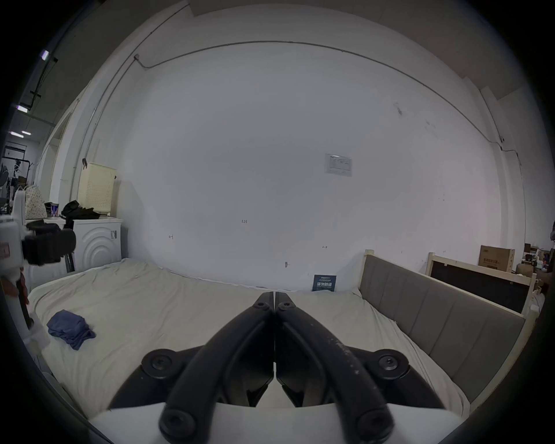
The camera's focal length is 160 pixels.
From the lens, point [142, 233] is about 47.6 inches away.
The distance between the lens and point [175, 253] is 47.2 inches.
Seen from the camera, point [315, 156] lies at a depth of 46.3 inches.
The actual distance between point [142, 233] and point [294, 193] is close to 56.4 inches.
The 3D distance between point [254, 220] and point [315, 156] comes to 26.5 inches.
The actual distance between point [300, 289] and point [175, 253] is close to 42.3 inches.
